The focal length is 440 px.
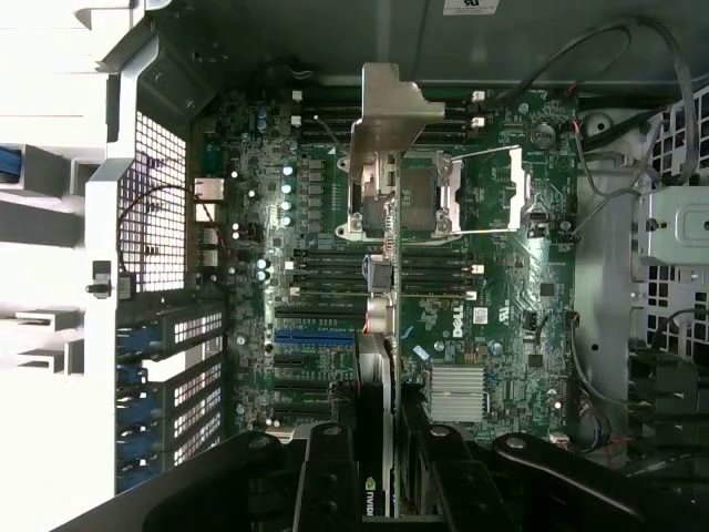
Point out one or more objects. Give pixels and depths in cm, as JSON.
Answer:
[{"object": "gpu", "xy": [377, 377], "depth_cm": 14.6}]

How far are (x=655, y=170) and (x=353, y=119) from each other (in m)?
0.244

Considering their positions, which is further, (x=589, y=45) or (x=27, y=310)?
(x=27, y=310)

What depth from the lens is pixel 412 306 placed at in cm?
35.7

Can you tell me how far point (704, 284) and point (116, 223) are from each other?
37.0 cm

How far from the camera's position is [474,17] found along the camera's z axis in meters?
0.258

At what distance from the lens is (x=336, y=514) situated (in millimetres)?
72

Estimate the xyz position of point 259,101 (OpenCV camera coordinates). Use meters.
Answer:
(-0.078, -0.142, 0.364)

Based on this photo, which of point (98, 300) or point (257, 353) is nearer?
point (98, 300)

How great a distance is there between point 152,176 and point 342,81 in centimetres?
17.1

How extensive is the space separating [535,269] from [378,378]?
250 mm

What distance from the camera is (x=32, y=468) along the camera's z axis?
0.392 metres

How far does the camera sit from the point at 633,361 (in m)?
0.306

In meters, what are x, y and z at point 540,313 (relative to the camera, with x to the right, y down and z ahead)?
(0.151, 0.034, 0.351)

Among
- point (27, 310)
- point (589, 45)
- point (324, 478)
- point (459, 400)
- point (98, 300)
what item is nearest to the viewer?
point (324, 478)

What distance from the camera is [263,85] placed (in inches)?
14.14

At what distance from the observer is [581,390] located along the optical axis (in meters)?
0.349

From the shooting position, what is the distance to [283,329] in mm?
362
